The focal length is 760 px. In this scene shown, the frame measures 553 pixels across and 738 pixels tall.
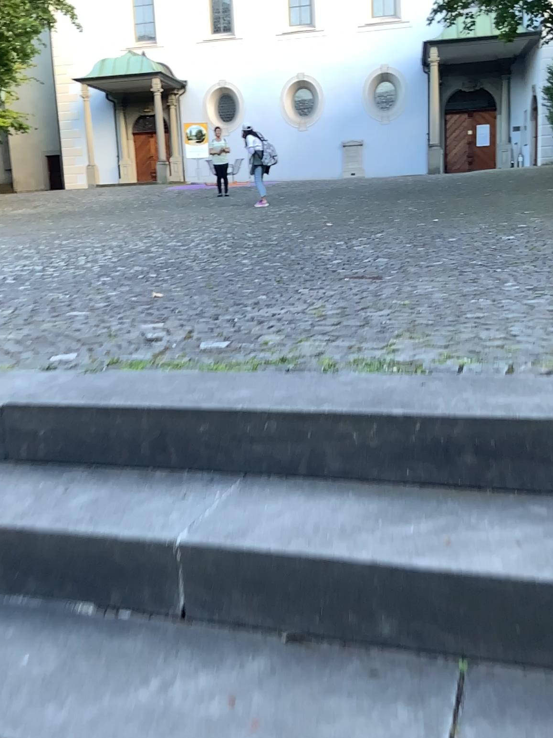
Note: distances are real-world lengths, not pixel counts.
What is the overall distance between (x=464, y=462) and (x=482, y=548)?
218mm

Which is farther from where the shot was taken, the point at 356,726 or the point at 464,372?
the point at 464,372

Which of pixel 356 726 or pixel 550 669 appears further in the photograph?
pixel 550 669

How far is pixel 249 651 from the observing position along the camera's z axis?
49.1 inches

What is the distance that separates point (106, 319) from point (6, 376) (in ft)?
4.08

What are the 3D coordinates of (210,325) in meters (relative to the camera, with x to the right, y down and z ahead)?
(-0.26, -0.17, 2.98)

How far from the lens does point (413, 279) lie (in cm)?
390

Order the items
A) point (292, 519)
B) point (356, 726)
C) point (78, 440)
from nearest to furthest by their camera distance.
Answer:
point (356, 726), point (292, 519), point (78, 440)

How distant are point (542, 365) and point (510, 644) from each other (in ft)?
2.79

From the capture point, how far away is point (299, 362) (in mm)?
2138

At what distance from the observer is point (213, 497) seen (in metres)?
1.50

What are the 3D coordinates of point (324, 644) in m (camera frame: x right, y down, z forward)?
(0.08, 0.44, 1.24)

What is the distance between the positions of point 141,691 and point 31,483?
2.04 feet

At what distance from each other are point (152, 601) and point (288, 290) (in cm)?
263

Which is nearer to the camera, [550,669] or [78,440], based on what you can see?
[550,669]

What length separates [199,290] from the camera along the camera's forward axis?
3.98 meters

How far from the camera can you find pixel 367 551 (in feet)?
4.14

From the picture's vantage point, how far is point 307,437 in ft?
5.05

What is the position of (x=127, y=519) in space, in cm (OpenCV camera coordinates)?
(-28, 28, 143)

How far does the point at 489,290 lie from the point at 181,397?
2.12 meters

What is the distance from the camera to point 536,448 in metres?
1.39

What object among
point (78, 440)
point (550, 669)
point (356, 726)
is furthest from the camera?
point (78, 440)

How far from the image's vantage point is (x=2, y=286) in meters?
4.60
